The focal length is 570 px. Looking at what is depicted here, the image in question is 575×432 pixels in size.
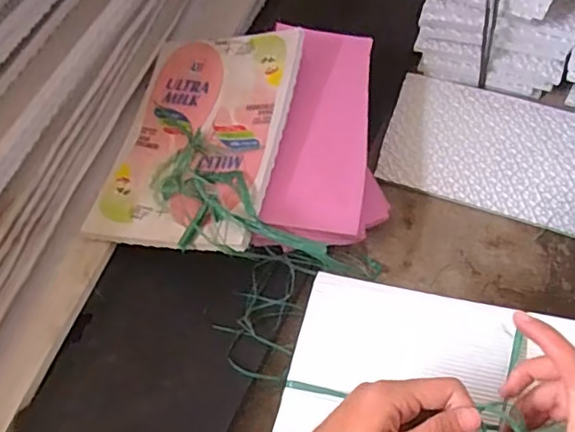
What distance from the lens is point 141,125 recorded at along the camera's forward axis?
2.376 feet

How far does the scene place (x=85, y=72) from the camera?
0.684 metres

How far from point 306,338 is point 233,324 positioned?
244mm

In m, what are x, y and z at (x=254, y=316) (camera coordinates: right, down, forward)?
(-0.032, 0.110, 0.625)

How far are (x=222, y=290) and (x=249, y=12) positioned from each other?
40.9 cm

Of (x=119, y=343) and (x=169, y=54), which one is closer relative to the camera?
(x=119, y=343)

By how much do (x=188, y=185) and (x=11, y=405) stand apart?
0.267 meters

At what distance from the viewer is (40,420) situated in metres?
0.570

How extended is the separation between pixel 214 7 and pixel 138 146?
0.791ft

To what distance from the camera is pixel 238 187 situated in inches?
24.05

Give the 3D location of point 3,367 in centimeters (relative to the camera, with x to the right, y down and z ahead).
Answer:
(-27.0, 15.0, 59.7)

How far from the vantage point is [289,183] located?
0.629m

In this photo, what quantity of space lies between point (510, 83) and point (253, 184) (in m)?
0.396

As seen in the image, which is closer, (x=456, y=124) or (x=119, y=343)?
(x=119, y=343)

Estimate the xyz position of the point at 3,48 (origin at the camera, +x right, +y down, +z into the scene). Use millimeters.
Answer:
(-279, -166, 651)

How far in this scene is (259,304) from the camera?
630 millimetres

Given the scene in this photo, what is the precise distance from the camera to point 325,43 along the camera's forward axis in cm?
70.3

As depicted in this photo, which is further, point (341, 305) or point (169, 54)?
point (169, 54)

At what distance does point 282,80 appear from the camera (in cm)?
65.9

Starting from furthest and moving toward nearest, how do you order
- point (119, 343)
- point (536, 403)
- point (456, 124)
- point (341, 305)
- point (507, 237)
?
point (456, 124) > point (507, 237) > point (119, 343) > point (341, 305) > point (536, 403)

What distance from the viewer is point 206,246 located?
1.954ft

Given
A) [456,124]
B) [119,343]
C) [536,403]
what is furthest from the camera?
[456,124]

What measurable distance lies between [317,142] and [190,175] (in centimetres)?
14.3
